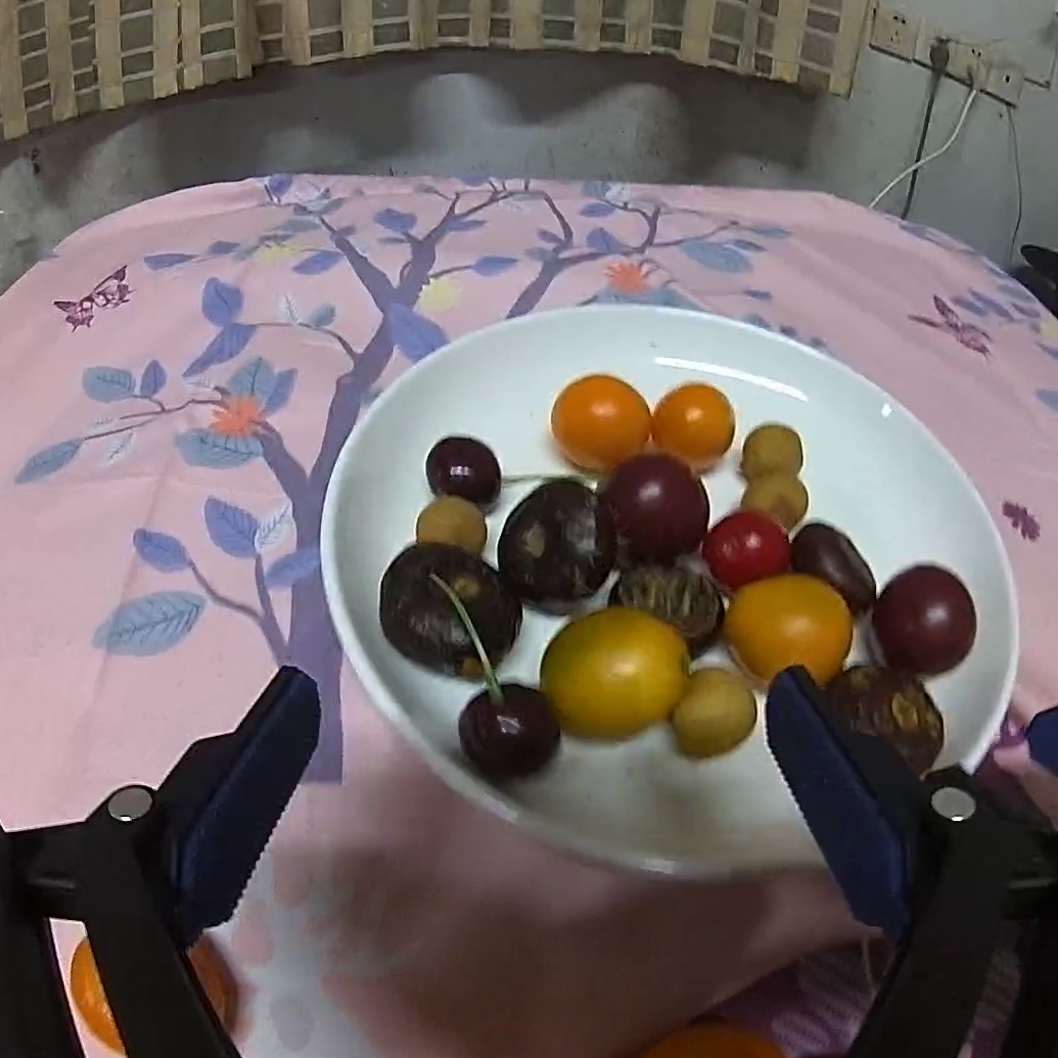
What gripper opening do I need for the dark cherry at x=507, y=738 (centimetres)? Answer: 2.5 centimetres
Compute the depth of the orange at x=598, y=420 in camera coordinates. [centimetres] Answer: 23.6 centimetres
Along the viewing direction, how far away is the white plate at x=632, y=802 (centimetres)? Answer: 16.2 centimetres
